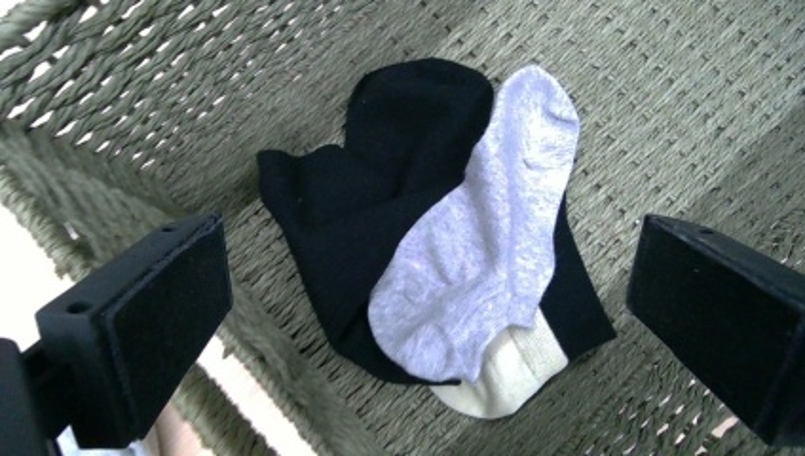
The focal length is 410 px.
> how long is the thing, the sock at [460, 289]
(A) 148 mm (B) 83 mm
(A)
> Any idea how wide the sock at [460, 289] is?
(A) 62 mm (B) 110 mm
(A)
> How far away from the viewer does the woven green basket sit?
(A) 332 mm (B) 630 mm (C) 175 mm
(C)
